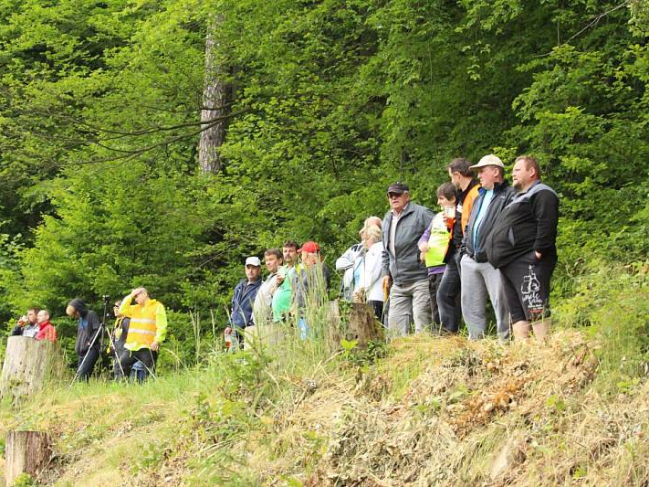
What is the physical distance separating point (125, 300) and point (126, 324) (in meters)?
0.99

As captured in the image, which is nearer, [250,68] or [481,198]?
[481,198]

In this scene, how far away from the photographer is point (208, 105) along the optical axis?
41.1 m

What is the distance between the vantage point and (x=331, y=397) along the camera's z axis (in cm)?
1533

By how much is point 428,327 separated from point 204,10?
18557 millimetres

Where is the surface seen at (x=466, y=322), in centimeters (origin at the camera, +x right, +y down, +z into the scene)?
(118, 66, 1726)

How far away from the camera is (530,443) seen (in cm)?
1202

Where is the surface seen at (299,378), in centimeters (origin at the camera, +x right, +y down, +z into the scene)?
(-19, 106, 1626)

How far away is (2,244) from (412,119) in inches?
776

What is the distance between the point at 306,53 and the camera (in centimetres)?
3572

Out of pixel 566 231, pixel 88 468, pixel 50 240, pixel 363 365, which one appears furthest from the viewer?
pixel 50 240

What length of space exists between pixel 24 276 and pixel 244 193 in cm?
707

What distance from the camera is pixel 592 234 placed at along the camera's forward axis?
26.0 meters

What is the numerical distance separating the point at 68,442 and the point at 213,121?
2074 centimetres

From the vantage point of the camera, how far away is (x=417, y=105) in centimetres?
3107

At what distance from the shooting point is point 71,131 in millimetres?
41808

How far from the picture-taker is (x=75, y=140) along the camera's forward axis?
4153 cm

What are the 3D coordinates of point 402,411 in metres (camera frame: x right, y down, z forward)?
(0.52, 1.13, 14.00)

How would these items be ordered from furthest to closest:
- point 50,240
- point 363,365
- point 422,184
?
1. point 50,240
2. point 422,184
3. point 363,365

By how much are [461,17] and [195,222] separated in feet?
27.7

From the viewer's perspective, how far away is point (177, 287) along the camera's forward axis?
38.7m

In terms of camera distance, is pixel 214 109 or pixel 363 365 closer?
pixel 363 365

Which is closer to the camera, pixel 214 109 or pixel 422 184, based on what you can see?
pixel 422 184
